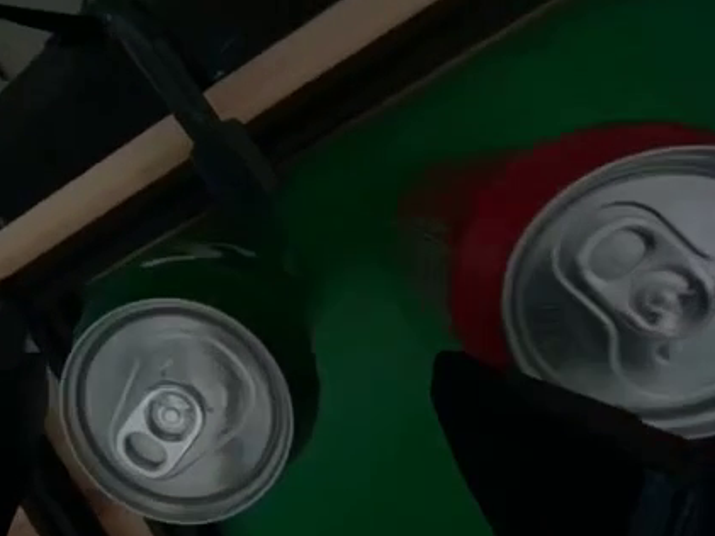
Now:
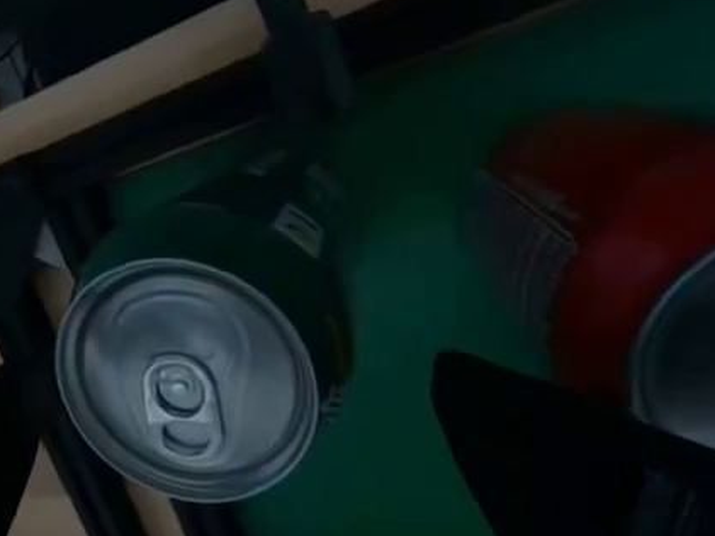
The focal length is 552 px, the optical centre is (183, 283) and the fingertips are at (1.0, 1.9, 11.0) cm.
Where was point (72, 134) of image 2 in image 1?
[44, 253]
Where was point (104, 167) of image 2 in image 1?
[75, 277]
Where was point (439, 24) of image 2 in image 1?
[326, 114]
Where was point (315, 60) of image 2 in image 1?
[234, 156]
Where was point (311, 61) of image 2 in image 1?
[231, 158]
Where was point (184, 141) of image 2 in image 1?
[141, 243]
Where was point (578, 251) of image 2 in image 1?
[451, 254]
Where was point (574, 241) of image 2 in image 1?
[448, 247]
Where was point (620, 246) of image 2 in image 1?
[479, 241]
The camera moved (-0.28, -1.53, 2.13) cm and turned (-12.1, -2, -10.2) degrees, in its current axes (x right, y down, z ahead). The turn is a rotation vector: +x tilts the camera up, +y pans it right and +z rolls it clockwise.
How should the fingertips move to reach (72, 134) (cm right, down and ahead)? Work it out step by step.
In image 1: (44, 253)
Lens distortion: small
With the camera's turn undone = (44, 253) rotated by (12.1, 2, 10.2) degrees = (78, 111)
Shift in y = 111 - 134 = -23 px
Pixels from centre = 111 - 283 = -172 px
Depth = (focal length * move down - pixels from centre * move ahead) / shift = (552 * (-1.53) - (-172) * 2.13) / (-23) = (-844.56 - (-366.36)) / (-23) = -478.2 / (-23) = 20.8 cm
Right of the camera = (x - centre x) * depth / focal length = (72 - 183) * 20.8 / 552 = -4.2 cm
Down from the camera = (y - centre y) * depth / focal length = (134 - 283) * 20.8 / 552 = -5.6 cm
From the fingertips = (right, down, depth) - fingertips = (-4.2, -5.6, 20.8) - (1.0, 1.9, 11.0) = (-5.2, -7.5, 9.8) cm
Between the fingers? no
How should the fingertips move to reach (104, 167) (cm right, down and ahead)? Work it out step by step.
In image 1: (75, 277)
Lens distortion: small
With the camera's turn undone = (75, 277) rotated by (12.1, 2, 10.2) degrees = (105, 141)
Shift in y = 141 - 167 = -26 px
Pixels from centre = 141 - 283 = -142 px
Depth = (focal length * move down - pixels from centre * move ahead) / shift = (552 * (-1.53) - (-142) * 2.13) / (-26) = (-844.56 - (-302.46)) / (-26) = -542.1 / (-26) = 20.9 cm
Right of the camera = (x - centre x) * depth / focal length = (104 - 183) * 20.9 / 552 = -3.0 cm
Down from the camera = (y - centre y) * depth / focal length = (167 - 283) * 20.9 / 552 = -4.4 cm
From the fingertips = (right, down, depth) - fingertips = (-3.0, -4.4, 20.9) - (1.0, 1.9, 11.0) = (-4.0, -6.3, 9.9) cm
Between the fingers? no
